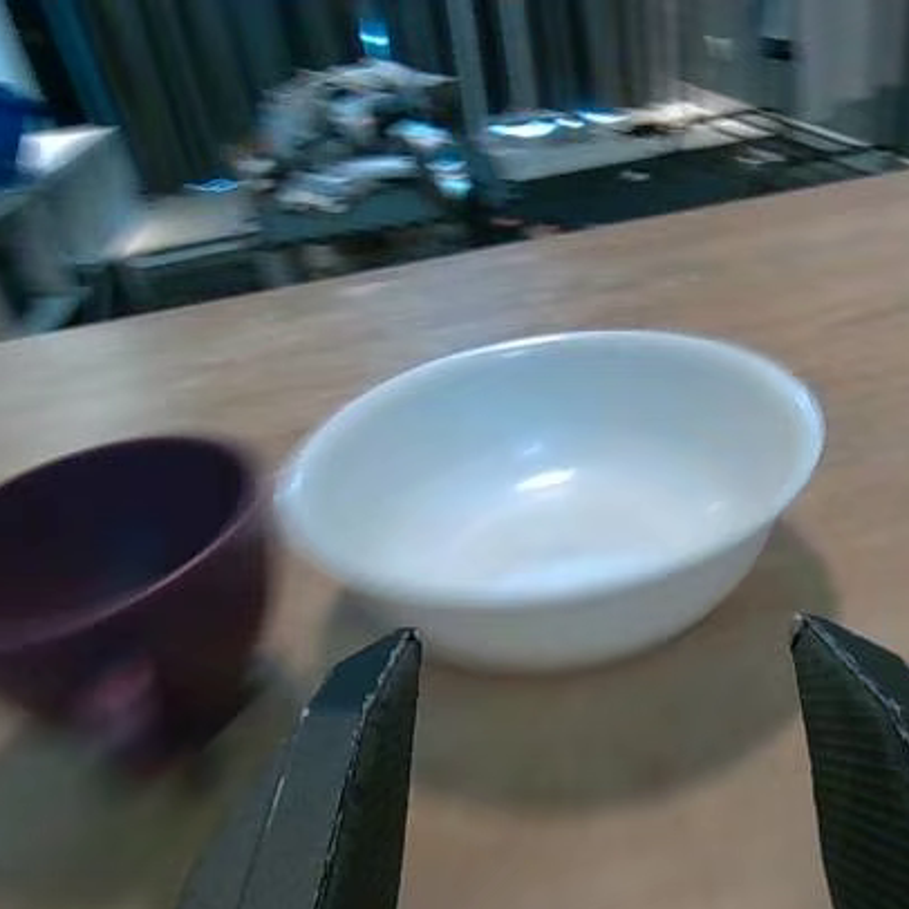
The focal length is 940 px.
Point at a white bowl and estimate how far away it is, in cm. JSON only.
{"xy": [551, 486], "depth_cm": 32.1}
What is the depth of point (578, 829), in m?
0.211
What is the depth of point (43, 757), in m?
0.257
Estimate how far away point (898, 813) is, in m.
0.078
